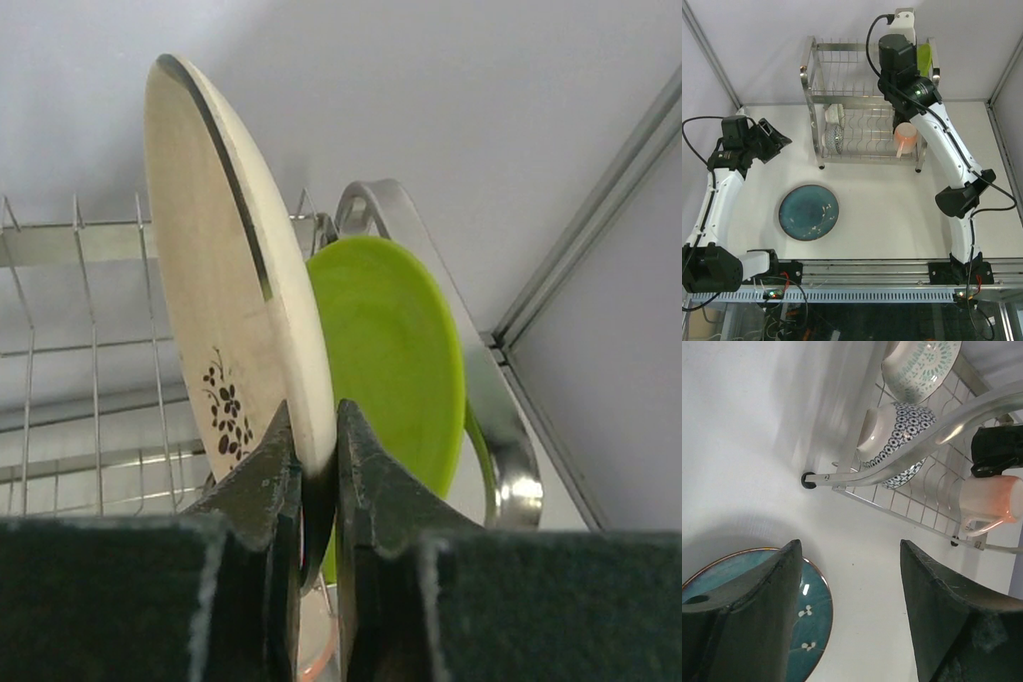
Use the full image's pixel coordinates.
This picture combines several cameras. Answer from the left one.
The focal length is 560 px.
1. From the camera's point of view, which is nearer: point (x=158, y=346) or the standing lime-green plate at pixel (x=390, y=354)?
a. point (x=158, y=346)
b. the standing lime-green plate at pixel (x=390, y=354)
b. the standing lime-green plate at pixel (x=390, y=354)
2. Can you tell how far the cream black-marked plate at pixel (x=219, y=271) is from the camera?
a. 20 cm
b. 12 cm
a. 20 cm
3. What's the depth to point (x=583, y=484)?
a. 26 cm
b. 119 cm
c. 72 cm
d. 43 cm
c. 72 cm
4. What's the distance to point (x=185, y=440) from the camera position?
a. 59 cm
b. 92 cm
a. 59 cm
